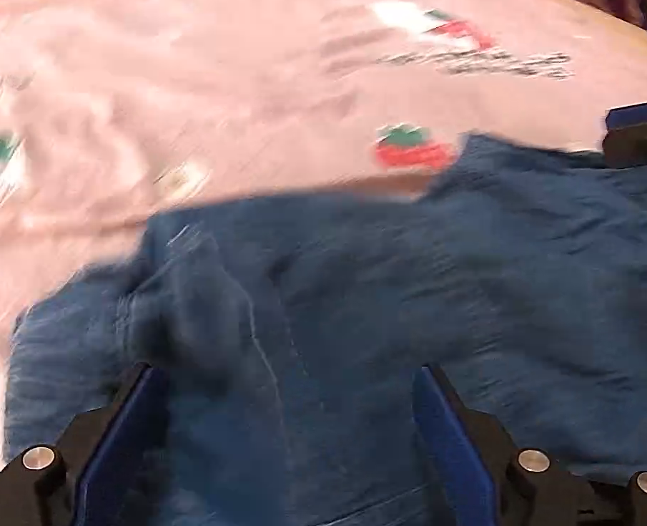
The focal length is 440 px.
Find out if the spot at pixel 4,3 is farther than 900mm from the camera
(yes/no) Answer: no
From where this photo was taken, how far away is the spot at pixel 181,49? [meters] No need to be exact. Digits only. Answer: 0.37
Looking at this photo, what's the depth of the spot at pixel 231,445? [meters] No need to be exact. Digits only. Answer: 0.11
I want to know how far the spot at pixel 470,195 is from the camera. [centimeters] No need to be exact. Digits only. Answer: 21
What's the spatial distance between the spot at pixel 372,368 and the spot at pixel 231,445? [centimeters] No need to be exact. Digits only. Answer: 5
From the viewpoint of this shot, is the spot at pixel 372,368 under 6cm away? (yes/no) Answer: no
